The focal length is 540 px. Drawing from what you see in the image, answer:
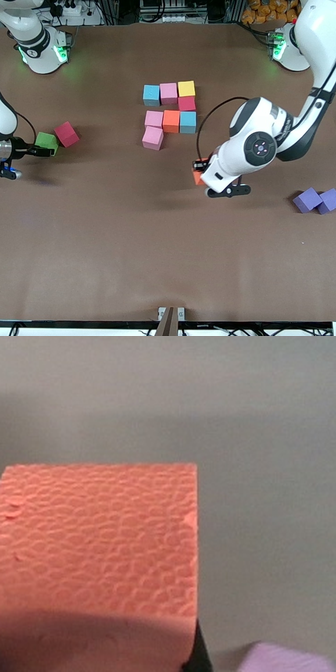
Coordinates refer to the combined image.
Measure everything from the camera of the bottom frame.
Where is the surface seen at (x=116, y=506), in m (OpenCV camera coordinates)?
(-0.015, 0.000, 0.157)

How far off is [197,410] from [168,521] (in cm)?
14.5

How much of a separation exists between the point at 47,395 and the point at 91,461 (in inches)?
1.70

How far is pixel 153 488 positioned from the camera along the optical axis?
6.47 inches

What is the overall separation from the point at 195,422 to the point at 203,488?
40mm

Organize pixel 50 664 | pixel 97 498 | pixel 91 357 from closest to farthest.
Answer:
pixel 50 664 → pixel 97 498 → pixel 91 357

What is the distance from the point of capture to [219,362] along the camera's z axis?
275 millimetres

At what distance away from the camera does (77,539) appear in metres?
0.146

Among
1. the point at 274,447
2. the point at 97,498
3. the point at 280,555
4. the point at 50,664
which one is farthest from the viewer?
the point at 280,555

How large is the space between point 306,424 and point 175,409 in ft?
0.254

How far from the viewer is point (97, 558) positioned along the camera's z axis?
14.0 cm

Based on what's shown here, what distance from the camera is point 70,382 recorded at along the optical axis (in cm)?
26.0

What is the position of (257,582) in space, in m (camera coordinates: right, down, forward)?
(0.056, 0.049, 0.352)

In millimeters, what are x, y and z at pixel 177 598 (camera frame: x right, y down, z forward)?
(2, 22, 129)

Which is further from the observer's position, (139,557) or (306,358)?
(306,358)

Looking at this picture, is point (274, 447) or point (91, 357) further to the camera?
point (274, 447)

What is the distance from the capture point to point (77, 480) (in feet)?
0.548

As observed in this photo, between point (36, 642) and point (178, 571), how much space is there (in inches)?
1.53

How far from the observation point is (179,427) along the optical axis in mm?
287

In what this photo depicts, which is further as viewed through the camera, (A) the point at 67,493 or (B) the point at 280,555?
(B) the point at 280,555

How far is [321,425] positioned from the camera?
30.9cm

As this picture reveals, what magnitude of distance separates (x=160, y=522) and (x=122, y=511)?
0.012 metres

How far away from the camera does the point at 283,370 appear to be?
0.287m
